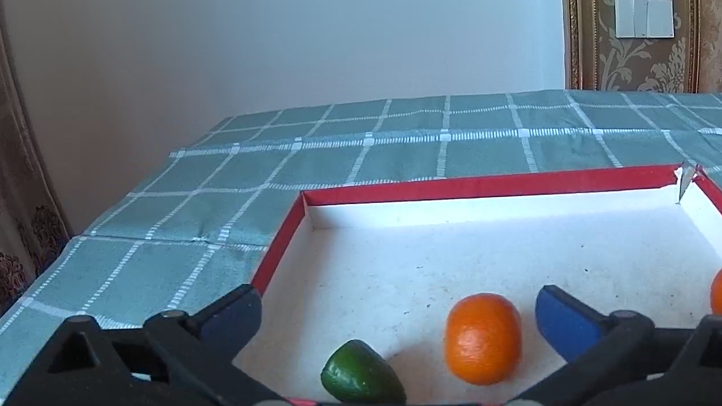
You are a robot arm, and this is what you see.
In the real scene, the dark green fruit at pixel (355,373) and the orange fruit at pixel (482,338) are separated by fifty-seven millimetres, point to point.
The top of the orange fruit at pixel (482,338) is forty-four millimetres above the bed.
